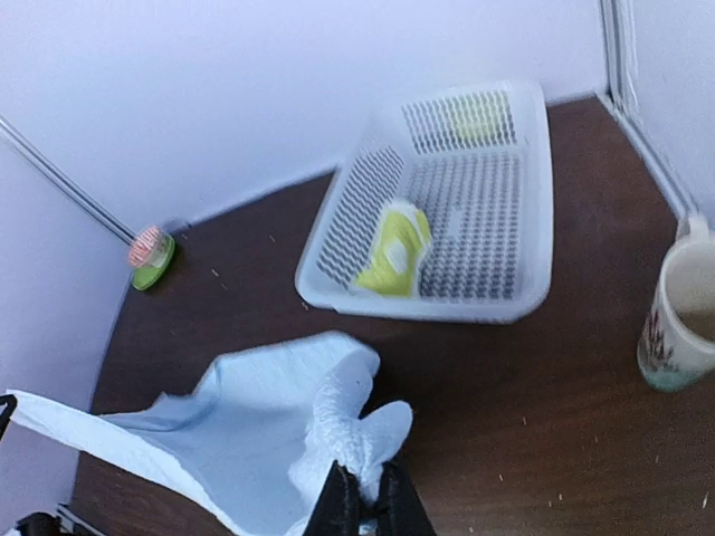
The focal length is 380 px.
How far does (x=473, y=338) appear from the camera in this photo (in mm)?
400

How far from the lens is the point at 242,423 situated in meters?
0.426

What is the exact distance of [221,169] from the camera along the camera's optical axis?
2.424ft

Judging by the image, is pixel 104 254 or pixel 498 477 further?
pixel 104 254

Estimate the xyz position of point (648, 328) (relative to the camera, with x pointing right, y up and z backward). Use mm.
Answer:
(234, -52, -247)

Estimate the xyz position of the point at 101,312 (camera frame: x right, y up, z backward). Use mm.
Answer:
(-671, -119, -806)

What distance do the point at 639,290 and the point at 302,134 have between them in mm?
594

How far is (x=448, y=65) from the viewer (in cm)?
54.1

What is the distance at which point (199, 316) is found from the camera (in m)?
0.638

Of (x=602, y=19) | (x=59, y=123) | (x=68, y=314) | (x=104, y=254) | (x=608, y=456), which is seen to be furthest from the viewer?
(x=104, y=254)

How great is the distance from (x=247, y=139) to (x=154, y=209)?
35.7 centimetres

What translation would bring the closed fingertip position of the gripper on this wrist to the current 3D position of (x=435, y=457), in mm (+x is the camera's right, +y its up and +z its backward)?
(71, -139, -254)

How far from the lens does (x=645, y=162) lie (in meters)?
0.408

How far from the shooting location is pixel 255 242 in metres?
0.677

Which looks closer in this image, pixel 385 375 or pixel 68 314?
pixel 385 375

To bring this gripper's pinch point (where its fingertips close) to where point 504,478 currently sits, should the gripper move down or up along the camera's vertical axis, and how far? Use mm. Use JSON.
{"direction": "down", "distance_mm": 147}

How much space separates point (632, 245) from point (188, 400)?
2.086 ft

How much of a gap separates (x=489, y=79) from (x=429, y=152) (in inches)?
6.59

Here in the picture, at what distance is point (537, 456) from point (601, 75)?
601 millimetres

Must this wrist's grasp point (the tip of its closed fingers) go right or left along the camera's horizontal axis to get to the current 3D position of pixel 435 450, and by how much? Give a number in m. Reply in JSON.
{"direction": "right", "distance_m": 0.071}

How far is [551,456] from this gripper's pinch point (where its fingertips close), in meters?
0.296

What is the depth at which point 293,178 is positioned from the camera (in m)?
0.740

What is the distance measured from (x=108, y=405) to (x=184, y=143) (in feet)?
1.855

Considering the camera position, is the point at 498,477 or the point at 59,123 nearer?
the point at 498,477

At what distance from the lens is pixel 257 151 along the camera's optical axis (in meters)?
0.700

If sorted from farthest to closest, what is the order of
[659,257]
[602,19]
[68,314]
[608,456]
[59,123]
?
[68,314] > [59,123] > [602,19] > [659,257] > [608,456]

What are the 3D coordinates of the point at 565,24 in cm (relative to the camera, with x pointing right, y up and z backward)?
(31.6, 37.7, -44.9)
